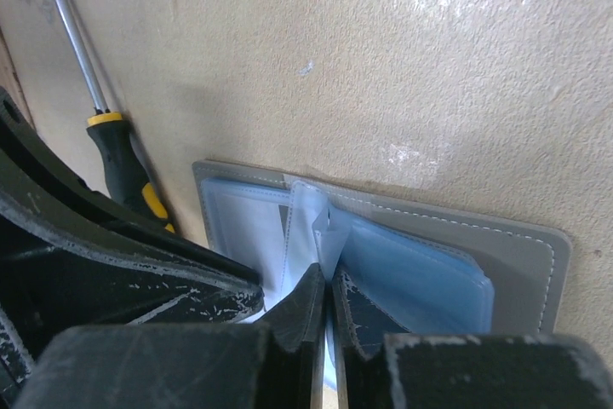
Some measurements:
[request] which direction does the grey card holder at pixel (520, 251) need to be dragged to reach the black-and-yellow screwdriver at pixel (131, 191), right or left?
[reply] left
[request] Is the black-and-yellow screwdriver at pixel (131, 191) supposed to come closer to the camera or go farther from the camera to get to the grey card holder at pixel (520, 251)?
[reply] closer
